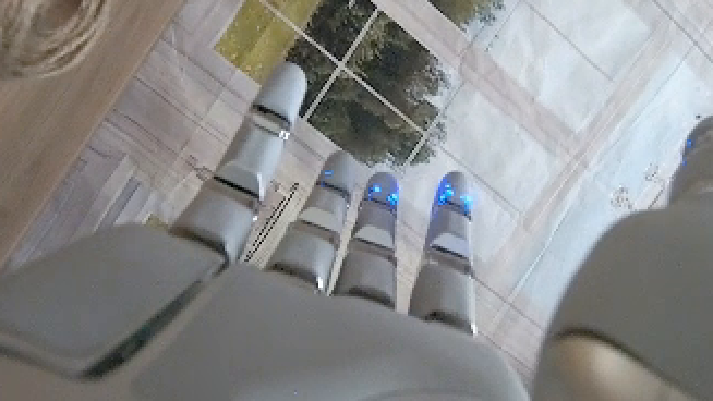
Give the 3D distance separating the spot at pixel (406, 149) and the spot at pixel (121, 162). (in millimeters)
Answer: approx 335 millimeters
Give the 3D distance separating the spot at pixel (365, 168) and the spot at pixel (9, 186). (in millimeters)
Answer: approx 351 millimeters
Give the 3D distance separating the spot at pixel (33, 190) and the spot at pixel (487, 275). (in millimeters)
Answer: approx 524 millimeters
